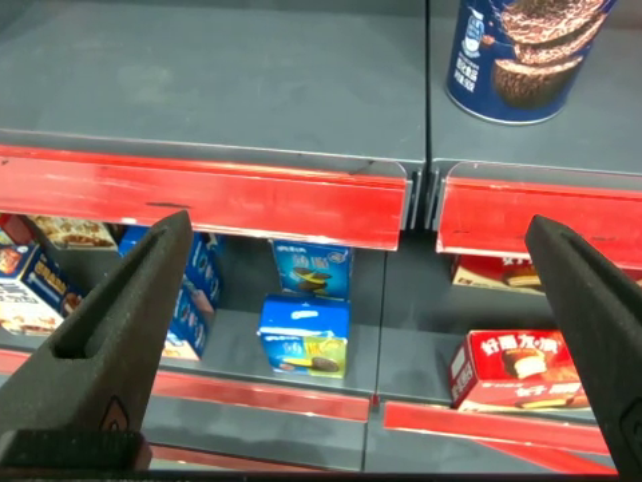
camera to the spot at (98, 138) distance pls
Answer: 9.7 in
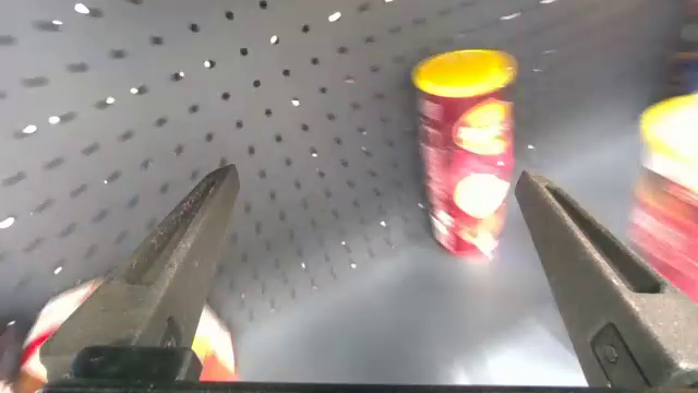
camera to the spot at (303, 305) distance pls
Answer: 15.6 in
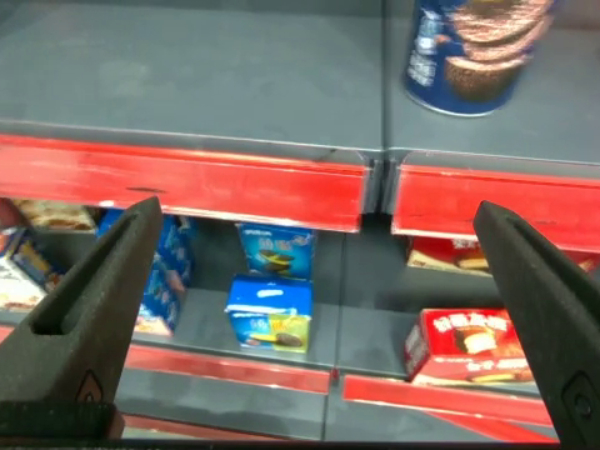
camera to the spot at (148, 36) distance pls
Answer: 11.8 in
